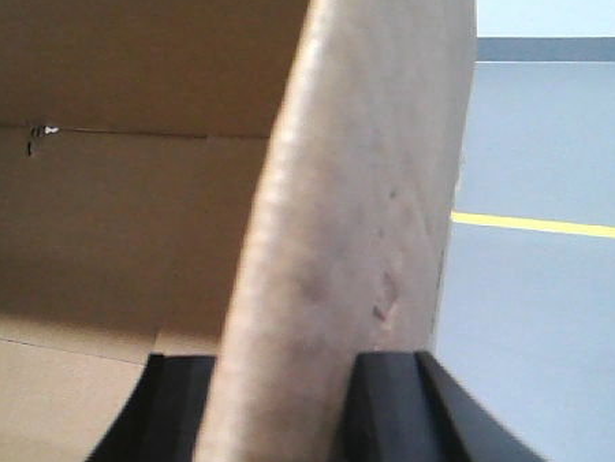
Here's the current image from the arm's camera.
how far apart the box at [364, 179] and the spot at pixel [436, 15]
2.6 inches
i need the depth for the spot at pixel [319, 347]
3.5 inches
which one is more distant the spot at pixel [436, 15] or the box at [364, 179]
The spot at pixel [436, 15]
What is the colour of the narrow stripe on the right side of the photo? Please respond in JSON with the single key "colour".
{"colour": "yellow"}
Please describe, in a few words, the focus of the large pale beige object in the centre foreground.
Blurred and out of focus.
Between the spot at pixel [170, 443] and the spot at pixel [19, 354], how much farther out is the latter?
11.0 inches
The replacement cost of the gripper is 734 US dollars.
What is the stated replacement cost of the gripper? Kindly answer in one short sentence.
The stated replacement cost of the gripper is 734 US dollars.
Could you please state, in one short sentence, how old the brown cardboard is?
The age of the cardboard cannot be determined from this photo.
